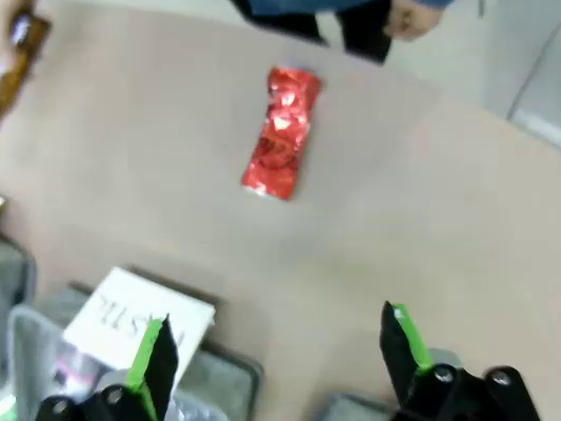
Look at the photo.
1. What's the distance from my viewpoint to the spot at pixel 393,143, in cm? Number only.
37.9
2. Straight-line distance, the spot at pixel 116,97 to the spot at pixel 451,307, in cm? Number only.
45.1
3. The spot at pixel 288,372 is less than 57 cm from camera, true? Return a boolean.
True
